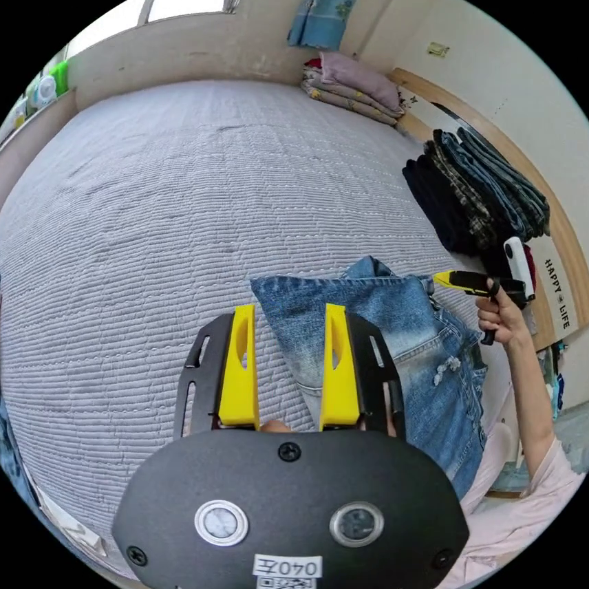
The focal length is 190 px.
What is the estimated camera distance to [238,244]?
27.7 cm

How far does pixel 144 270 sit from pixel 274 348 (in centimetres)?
20.7

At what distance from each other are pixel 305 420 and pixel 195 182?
1.398ft

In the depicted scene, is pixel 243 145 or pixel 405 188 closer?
pixel 243 145

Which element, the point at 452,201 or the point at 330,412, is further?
the point at 452,201

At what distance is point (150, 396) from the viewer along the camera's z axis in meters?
0.162

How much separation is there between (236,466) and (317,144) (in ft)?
2.287

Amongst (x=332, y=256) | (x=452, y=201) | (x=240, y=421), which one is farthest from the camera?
(x=452, y=201)

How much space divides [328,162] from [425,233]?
1.106 ft

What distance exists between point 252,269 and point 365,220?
27.9 centimetres

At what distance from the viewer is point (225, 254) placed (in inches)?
10.38

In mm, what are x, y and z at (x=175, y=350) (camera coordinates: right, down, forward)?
(-138, 64, 194)

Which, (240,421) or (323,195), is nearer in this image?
(240,421)

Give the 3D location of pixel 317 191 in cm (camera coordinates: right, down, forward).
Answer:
(4.9, -22.1, 38.4)

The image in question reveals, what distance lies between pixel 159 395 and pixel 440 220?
0.752 m

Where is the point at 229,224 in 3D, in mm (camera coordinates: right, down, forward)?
(-103, -111, 286)

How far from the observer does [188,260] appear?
0.799 feet

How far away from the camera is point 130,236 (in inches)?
9.00

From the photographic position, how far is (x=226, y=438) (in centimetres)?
4.7

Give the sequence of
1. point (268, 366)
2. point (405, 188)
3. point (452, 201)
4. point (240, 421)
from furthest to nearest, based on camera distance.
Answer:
point (405, 188), point (452, 201), point (268, 366), point (240, 421)

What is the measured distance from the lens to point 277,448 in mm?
45

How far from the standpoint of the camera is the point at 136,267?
0.708ft

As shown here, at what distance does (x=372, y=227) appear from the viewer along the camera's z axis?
39.1cm
